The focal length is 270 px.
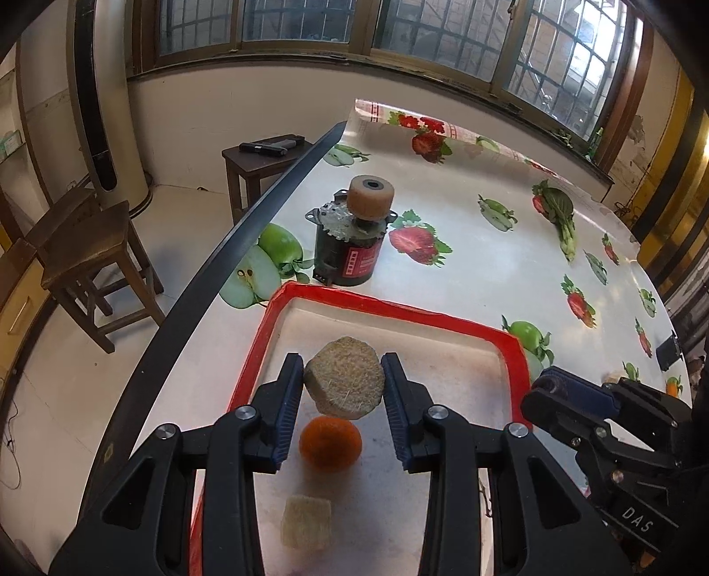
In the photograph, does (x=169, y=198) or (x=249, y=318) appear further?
(x=169, y=198)

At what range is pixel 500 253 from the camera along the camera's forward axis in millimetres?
313

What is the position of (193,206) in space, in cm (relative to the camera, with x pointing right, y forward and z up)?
(-90.2, 145.1, 51.6)

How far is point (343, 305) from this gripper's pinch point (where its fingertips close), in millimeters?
77

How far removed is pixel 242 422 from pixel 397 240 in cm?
25.6

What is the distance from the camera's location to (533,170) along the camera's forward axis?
39.7 cm

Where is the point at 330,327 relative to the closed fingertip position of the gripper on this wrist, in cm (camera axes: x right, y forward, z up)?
(-0.7, 8.1, 0.6)

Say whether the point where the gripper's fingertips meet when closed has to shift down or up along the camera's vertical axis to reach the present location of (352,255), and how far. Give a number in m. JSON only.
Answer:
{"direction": "up", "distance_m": 0.062}

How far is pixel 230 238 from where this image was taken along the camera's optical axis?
24.7 cm

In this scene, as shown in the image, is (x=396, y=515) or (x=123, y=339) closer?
(x=396, y=515)

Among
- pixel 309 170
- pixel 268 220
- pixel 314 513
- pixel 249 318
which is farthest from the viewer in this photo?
pixel 309 170

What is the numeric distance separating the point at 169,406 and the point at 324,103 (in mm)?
1282

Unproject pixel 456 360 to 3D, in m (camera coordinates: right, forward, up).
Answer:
(0.096, 0.206, -0.058)

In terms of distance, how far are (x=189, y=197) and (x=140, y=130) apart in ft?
2.096

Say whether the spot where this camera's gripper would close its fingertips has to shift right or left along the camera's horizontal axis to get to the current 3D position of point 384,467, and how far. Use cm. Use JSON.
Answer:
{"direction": "right", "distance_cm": 2.9}

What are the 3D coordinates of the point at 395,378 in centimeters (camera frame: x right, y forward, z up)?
(2.1, 10.0, -3.4)

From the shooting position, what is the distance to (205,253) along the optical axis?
124.4cm

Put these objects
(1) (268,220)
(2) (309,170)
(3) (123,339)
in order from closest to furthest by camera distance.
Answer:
(1) (268,220), (2) (309,170), (3) (123,339)

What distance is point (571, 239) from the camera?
1.117ft

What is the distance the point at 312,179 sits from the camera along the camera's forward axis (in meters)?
0.314

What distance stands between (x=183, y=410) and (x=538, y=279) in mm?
406

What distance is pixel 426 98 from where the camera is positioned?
2.982 feet

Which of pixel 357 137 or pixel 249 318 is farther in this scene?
pixel 357 137

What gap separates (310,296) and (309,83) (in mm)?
1204

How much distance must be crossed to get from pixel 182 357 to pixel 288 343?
0.257 ft

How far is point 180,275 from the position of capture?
3.722 feet

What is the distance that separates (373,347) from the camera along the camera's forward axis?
0.205 metres
